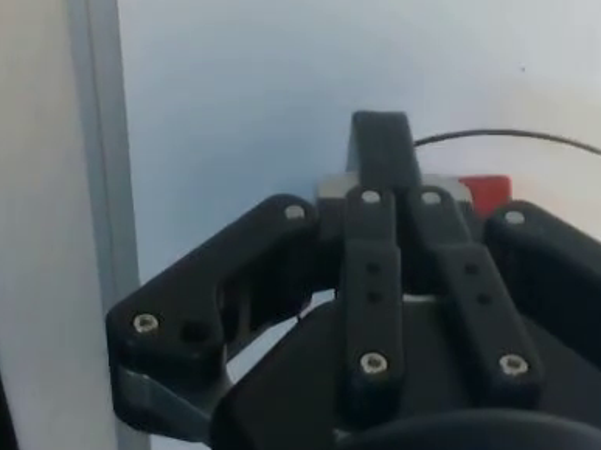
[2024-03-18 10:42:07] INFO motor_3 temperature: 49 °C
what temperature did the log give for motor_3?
the log gave 49 °C for motor_3.
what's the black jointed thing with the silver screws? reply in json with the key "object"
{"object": "robot gripper"}
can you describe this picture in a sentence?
a black robot gripper is over a pale surface with a grey strip along the left, with a whitish and red object partly hidden behind its fingers and a thin dark line curving off to the right.
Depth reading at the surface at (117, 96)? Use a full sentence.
In this image, the depth of the surface at (117, 96) is roughly 0.339m.
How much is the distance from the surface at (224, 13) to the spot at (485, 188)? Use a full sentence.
Measured point to point, the surface at (224, 13) and the spot at (485, 188) are 0.103m apart.
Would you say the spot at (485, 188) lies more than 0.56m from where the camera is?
no
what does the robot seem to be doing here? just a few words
reaching for or gripping a small object
